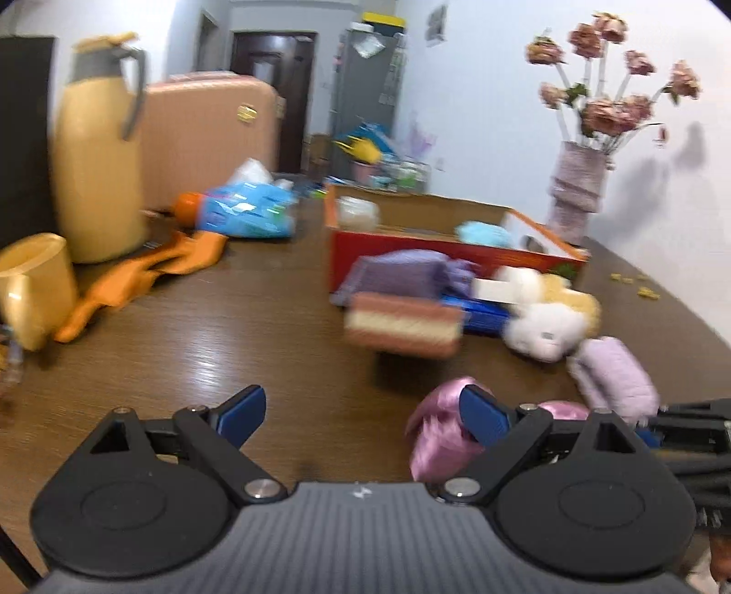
The distance from the camera to the point at (x=577, y=225) is sixty-eight centimetres.
Measured from the camera, the farther of the point at (x=537, y=193) and the point at (x=251, y=331) is the point at (x=537, y=193).
The estimated distance from the point at (x=276, y=288) to the point at (x=325, y=124) is four hundred fifty-seven centimetres.
Seen from the camera, the point at (x=347, y=117) lies at a depth of two hundred seventy-two centimetres.
The distance from the camera to the point at (x=325, y=124) minus the distance to the point at (x=276, y=288) comes out to three hundred eighty-three centimetres.
The point at (x=595, y=269) appears at a camera distance of fifty-seven centimetres.
